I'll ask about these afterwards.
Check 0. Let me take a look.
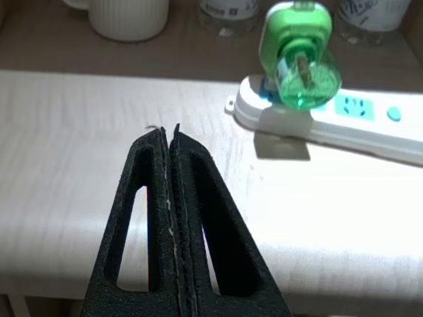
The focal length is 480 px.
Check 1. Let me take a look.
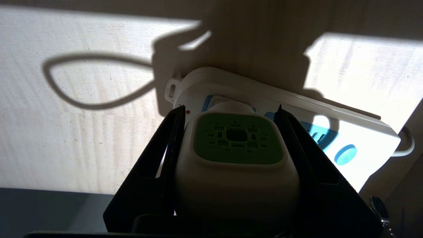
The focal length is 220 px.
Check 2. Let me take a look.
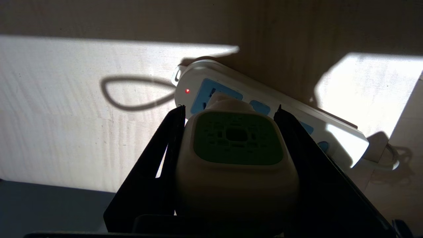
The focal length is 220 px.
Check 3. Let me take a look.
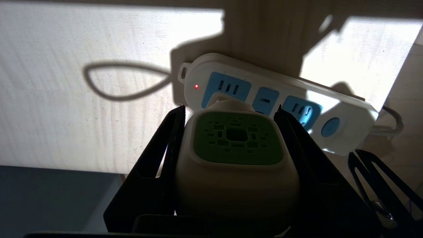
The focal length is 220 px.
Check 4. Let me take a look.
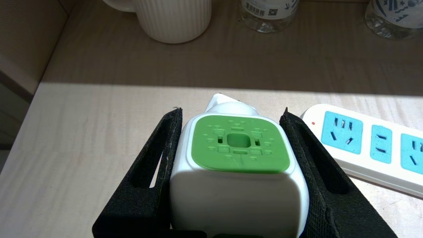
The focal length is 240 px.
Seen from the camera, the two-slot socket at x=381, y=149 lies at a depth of 197 mm.
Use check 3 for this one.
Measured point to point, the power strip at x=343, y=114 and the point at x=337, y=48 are 60 mm apart.
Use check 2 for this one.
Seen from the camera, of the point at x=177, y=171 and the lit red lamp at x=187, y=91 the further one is the lit red lamp at x=187, y=91.
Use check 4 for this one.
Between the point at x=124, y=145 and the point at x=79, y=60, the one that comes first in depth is the point at x=124, y=145.
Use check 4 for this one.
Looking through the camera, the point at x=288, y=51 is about 285 mm away.
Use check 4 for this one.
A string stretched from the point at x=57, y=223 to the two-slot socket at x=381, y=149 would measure 283 mm.
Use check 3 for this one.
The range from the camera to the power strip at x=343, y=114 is 190 mm.
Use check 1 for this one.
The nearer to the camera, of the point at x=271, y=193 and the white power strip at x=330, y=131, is the point at x=271, y=193.
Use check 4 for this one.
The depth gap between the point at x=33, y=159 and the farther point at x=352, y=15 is 87 mm.
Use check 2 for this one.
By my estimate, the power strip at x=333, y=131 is 193 mm from the camera.
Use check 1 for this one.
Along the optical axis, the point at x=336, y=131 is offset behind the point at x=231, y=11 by 22 mm.
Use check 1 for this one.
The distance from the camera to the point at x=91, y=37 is 155 mm.
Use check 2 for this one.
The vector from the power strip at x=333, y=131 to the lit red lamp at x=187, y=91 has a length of 136 mm.
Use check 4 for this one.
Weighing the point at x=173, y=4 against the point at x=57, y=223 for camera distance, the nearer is the point at x=57, y=223.
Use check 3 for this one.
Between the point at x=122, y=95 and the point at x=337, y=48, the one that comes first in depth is the point at x=337, y=48.
